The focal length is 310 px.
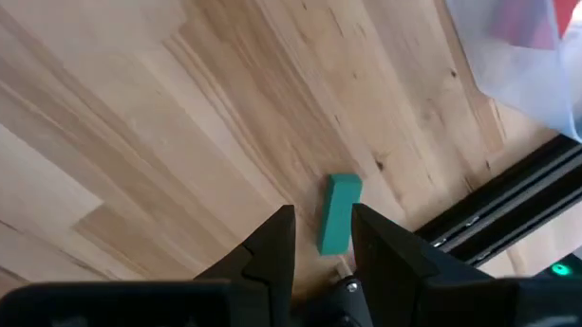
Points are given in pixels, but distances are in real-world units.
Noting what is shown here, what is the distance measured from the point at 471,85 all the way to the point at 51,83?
294 millimetres

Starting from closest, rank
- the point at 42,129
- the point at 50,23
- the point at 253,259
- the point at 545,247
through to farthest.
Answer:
1. the point at 253,259
2. the point at 50,23
3. the point at 42,129
4. the point at 545,247

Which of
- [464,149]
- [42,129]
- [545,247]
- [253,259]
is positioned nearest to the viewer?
[253,259]

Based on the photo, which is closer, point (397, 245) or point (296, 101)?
point (397, 245)

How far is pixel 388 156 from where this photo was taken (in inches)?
10.04

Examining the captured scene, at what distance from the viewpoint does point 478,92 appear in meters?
0.249

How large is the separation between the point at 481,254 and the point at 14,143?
39.2 cm

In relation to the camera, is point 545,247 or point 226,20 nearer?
point 226,20

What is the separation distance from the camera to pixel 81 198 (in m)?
0.214

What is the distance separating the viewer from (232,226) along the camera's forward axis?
25.0cm

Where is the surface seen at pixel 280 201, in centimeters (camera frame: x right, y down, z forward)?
(-0.8, 3.1, 25.0)

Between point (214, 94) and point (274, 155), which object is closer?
point (214, 94)

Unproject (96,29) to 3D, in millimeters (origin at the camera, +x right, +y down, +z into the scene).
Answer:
(-111, -76, 175)

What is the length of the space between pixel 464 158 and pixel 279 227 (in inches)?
9.79

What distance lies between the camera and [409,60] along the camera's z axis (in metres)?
0.224

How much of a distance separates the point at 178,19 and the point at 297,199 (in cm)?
15.3

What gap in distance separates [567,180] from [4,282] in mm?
488

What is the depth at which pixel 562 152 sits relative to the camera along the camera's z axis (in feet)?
0.906

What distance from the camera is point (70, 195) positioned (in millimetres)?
211

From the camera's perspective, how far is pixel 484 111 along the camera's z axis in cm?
25.8

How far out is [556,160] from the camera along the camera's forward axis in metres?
0.277

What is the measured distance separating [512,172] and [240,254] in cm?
30.9

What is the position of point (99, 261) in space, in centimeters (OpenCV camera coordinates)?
(-14.8, 7.5, 23.7)
